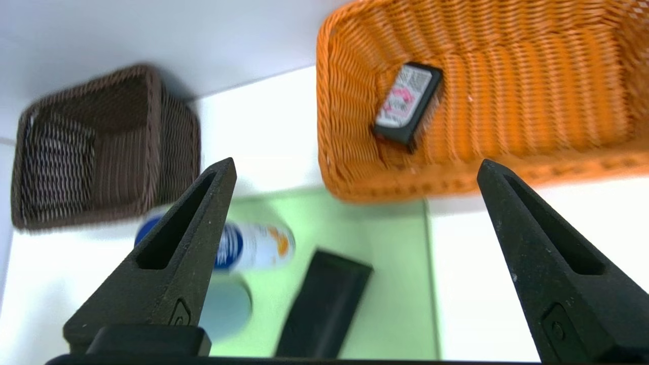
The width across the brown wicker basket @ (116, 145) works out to 29.1 centimeters.
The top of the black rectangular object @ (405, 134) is 6.4 centimeters above the tabletop.
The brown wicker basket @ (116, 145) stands 10.2 centimeters high.
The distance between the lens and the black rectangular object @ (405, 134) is 30.8 centimeters.
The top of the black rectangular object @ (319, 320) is 4.1 centimeters above the tabletop.
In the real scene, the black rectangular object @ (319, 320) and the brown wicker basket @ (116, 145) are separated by 46.8 centimeters, point to point.
